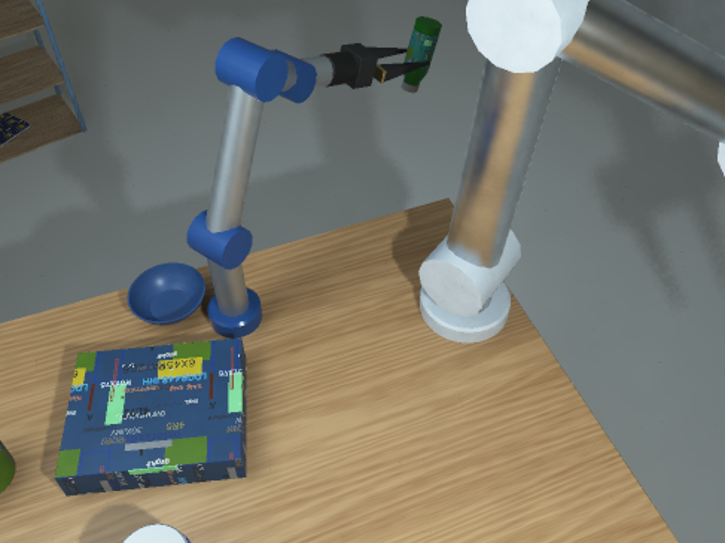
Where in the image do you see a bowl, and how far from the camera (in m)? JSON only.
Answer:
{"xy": [165, 293], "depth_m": 1.175}

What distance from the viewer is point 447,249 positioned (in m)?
1.037

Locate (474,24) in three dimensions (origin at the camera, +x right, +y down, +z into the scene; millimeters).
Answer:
(113, -249, 734)

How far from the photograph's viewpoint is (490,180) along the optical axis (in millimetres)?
890

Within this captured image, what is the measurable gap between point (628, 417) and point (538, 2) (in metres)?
1.502

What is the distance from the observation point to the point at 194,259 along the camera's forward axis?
7.528ft

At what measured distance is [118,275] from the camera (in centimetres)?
225.4

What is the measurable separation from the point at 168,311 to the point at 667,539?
2.476 ft

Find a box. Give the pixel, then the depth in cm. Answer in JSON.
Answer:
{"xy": [155, 417], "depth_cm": 98.1}

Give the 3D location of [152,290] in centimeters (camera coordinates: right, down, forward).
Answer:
(-33.2, 3.0, 117.1)

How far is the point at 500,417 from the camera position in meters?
1.037

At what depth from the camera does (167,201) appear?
2461 millimetres

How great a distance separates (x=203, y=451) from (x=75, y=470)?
0.518 feet

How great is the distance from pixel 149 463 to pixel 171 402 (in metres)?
0.087

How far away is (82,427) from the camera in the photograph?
38.26 inches

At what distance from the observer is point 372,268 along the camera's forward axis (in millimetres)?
1211

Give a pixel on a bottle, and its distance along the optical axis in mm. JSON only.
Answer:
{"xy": [420, 51], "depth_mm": 1217}
